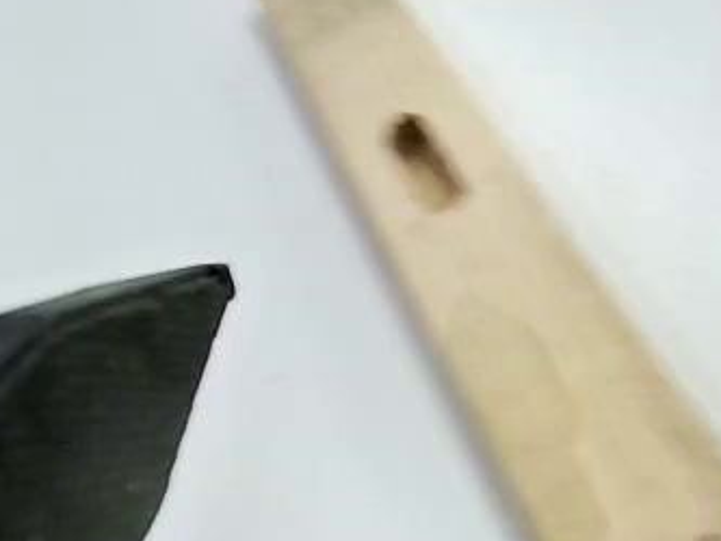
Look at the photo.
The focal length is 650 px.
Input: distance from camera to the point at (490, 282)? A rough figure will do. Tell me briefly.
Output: The camera is separated from the point at (490, 282) by 14 cm.
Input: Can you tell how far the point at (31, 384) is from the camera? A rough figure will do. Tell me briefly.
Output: In this image, the depth of the point at (31, 384) is roughly 7 cm.
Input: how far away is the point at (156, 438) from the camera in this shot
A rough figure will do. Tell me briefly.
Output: The distance between the lens and the point at (156, 438) is 9 cm.
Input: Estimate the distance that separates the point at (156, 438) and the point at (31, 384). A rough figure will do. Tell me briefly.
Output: The point at (156, 438) and the point at (31, 384) sit about 2 cm from each other.
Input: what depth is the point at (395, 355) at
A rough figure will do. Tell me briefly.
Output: The point at (395, 355) appears at a camera distance of 17 cm.
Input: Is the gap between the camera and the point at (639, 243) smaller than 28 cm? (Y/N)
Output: Y
